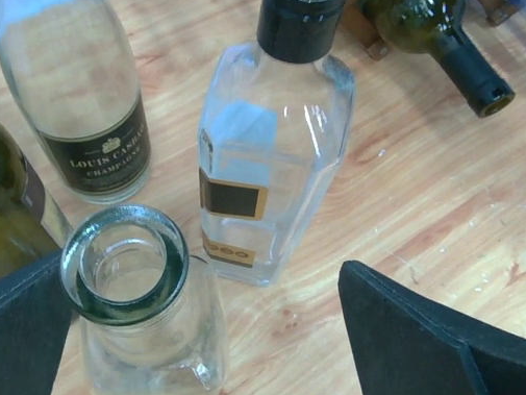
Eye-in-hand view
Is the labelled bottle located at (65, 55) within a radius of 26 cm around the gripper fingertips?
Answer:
yes
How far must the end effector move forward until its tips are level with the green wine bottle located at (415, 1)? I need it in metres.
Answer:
0.292 m
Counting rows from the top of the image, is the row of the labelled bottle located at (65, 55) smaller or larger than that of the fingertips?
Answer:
smaller
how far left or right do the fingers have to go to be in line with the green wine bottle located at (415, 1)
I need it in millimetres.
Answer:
166 mm to the right
